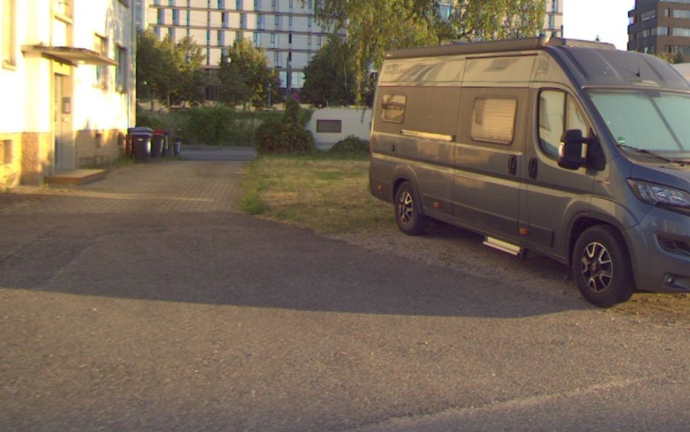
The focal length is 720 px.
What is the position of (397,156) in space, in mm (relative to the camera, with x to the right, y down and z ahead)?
(758, -798, 10159)

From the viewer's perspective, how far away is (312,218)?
10.5m

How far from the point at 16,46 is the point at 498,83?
1044cm

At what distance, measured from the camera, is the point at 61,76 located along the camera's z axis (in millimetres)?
16860

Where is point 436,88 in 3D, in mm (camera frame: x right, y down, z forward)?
(1165, -1555, 9007)

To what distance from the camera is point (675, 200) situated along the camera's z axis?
584cm

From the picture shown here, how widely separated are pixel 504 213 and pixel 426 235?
1.89 metres

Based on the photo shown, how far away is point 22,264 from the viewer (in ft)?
22.9

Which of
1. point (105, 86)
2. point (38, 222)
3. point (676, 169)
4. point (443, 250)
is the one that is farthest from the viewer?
point (105, 86)

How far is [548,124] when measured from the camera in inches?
274

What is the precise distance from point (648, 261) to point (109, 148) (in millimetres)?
20206

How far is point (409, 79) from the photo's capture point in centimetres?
978

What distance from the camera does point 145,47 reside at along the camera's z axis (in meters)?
72.7

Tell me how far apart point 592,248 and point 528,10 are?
60.3 ft

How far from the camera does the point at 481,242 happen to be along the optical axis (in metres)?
9.16

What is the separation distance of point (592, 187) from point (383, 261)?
2500 millimetres

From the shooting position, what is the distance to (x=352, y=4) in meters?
21.2

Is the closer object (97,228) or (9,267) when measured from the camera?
(9,267)

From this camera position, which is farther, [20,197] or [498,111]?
[20,197]

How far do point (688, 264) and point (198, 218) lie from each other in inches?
258

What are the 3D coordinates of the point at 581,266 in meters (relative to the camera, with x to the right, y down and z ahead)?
(2.22, 0.47, 6.54)

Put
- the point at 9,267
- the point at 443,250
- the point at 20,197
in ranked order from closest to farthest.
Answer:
the point at 9,267 → the point at 443,250 → the point at 20,197

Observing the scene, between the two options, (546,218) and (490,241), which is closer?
(546,218)
